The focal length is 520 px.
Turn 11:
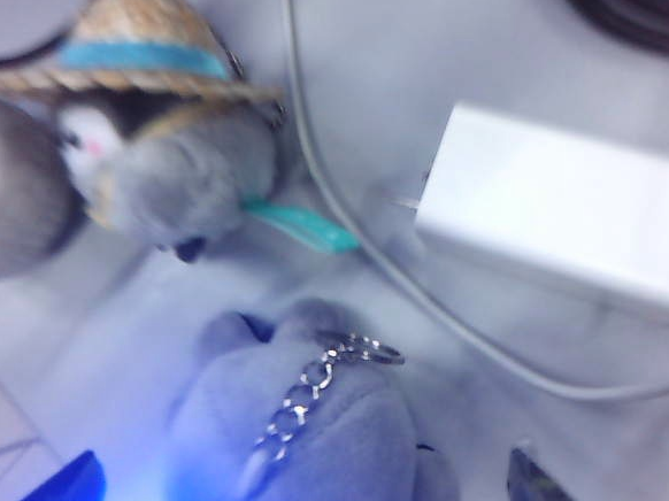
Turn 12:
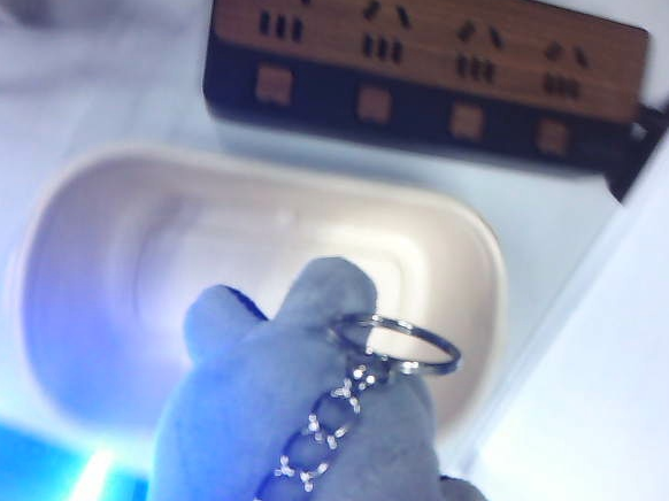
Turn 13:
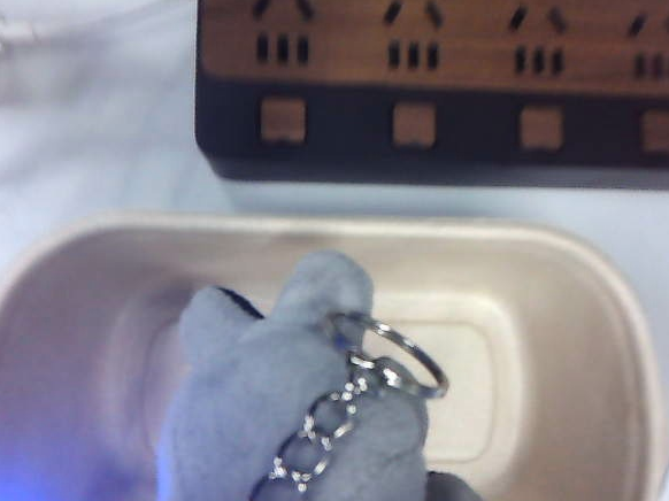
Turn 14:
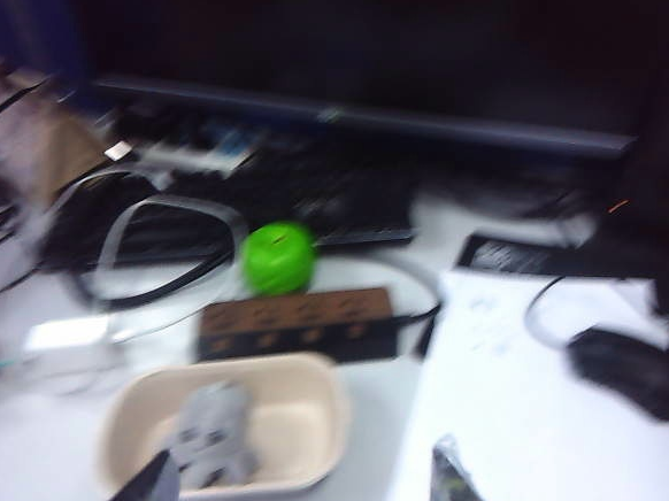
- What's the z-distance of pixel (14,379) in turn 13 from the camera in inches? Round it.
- About 6 inches
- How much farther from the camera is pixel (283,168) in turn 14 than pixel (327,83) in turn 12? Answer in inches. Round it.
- 18 inches
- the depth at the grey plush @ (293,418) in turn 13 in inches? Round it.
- About 3 inches
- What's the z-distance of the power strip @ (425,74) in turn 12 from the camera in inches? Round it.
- About 9 inches
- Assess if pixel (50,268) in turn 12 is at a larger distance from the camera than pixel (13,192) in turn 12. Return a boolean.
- False
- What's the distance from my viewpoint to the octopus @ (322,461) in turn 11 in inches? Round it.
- About 4 inches
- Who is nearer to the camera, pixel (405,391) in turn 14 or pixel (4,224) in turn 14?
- Pixel (405,391) in turn 14
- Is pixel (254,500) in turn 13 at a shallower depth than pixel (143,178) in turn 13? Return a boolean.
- True
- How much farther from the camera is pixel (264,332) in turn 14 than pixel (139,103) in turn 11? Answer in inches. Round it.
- 15 inches
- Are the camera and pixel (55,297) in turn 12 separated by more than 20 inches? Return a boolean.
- False
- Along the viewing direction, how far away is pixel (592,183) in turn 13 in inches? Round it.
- About 8 inches
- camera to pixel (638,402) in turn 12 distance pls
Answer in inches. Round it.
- About 12 inches
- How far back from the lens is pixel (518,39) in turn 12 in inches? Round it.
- About 9 inches
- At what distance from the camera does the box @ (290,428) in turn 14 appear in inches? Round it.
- About 18 inches
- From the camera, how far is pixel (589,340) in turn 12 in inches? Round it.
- About 11 inches
